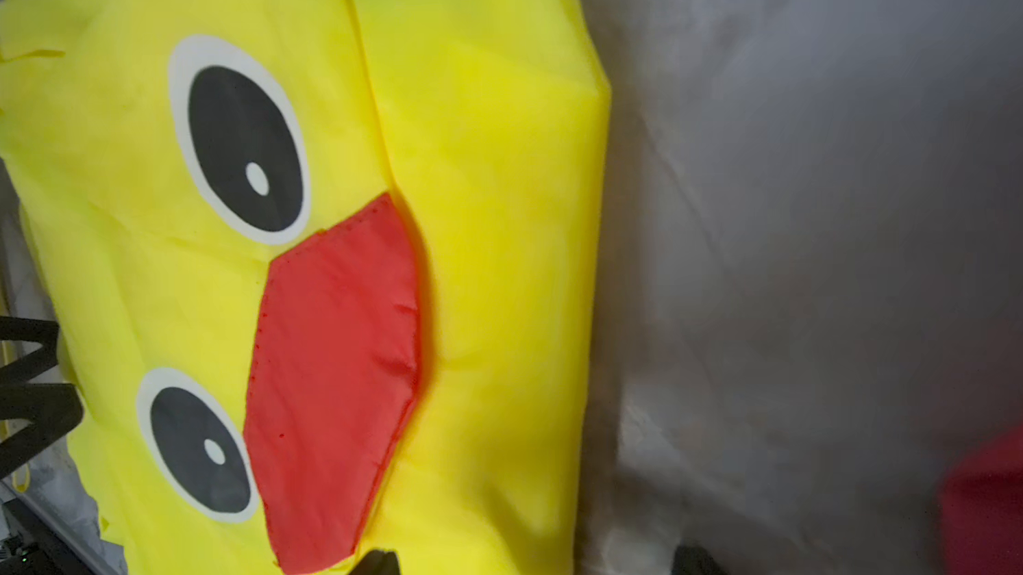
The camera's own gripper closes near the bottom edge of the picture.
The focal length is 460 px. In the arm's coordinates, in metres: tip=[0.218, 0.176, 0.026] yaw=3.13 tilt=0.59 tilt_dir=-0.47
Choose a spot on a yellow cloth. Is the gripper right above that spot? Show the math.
Yellow cloth: at (488, 187)
Where the gripper would land: (561, 549)
Gap right in the picture: about -0.015 m
Gap up in the picture: about 0.073 m
Picture right, in the arm's axes = (cos(yaw), sin(yaw)) = (cos(3.13), sin(3.13)) = (-1.000, 0.012)
Picture up, in the arm's axes = (-sin(yaw), cos(yaw)) = (-0.012, -1.000)
Move = gap right * picture right + gap up * picture up = -0.015 * (-1.000, 0.012) + 0.073 * (-0.012, -1.000) = (0.014, -0.073) m
Goal = tip + move = (0.218, 0.176) + (0.014, -0.073) = (0.232, 0.103) m
Length of the move = sqrt(0.014^2 + (-0.073)^2) = 0.074 m
Lined up (within 0.02 m)? 0.074 >= 0.02, so no
